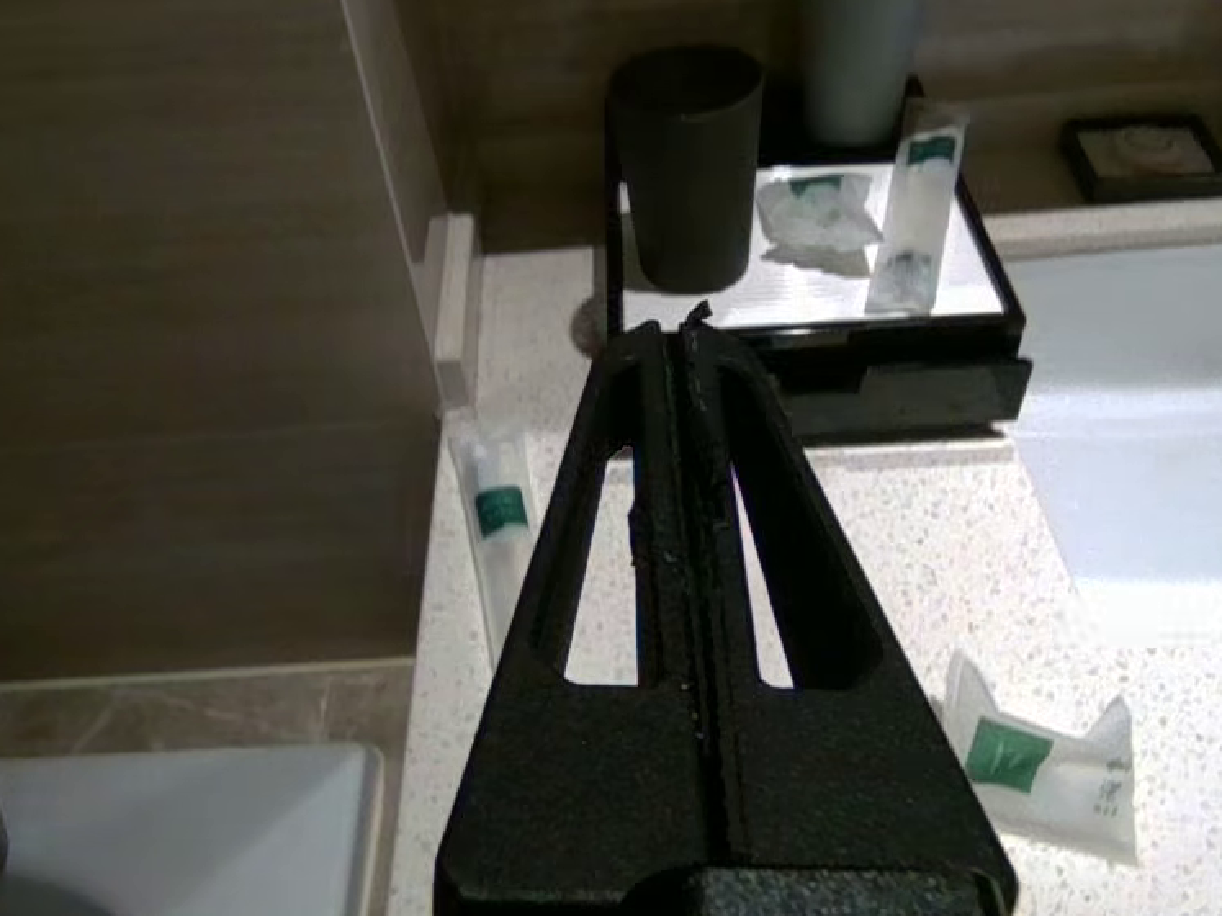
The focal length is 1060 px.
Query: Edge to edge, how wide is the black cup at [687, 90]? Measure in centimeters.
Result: 6.8 centimeters
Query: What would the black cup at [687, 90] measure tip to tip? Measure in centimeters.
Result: 12.5 centimeters
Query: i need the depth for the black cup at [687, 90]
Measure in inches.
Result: 21.3 inches
